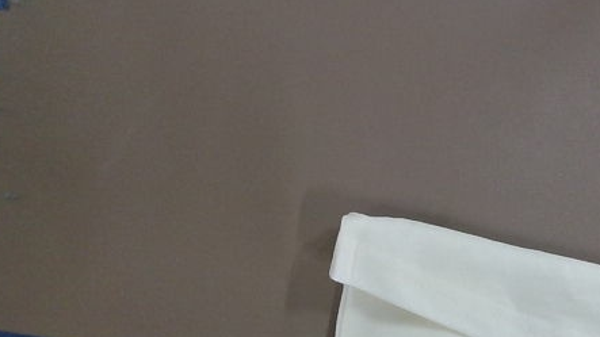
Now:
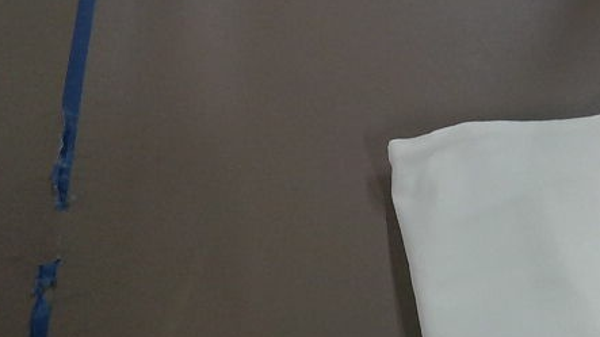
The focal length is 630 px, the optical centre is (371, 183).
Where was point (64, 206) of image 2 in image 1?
[3, 6]
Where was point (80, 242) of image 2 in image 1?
[15, 52]
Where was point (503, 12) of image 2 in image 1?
out of view
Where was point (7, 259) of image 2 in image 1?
out of view
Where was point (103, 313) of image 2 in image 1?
[27, 137]
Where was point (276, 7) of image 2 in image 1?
out of view
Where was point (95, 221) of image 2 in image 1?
[37, 31]
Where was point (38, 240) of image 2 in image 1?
out of view
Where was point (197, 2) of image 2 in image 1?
out of view
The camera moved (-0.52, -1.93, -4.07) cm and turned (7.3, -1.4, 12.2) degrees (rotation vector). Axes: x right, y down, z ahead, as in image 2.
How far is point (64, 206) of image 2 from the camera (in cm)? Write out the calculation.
Same point in image 1: (3, 6)
Lens distortion: small
Corrected for the turn = (3, 6) rotated by (-7.3, 1.4, -12.2) degrees = (10, 168)
Disparity in x = 10 - 64 = -54 px
Pixels from centre = 10 - 371 = -361 px
Depth = (focal length * move right - pixels from centre * move ahead) / disparity = (630 * (-0.52) - (-361) * (-4.07)) / (-54) = (-327.6 - 1469.27) / (-54) = -1796.87 / (-54) = 33.3 cm
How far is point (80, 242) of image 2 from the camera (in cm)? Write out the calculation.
Same point in image 1: (15, 52)
Lens distortion: small
Corrected for the turn = (15, 52) rotated by (-7.3, 1.4, -12.2) degrees = (28, 209)
Disparity in x = 28 - 80 = -52 px
Pixels from centre = 28 - 371 = -343 px
Depth = (focal length * move right - pixels from centre * move ahead) / disparity = (630 * (-0.52) - (-343) * (-4.07)) / (-52) = (-327.6 - 1396.01) / (-52) = -1723.61 / (-52) = 33.1 cm
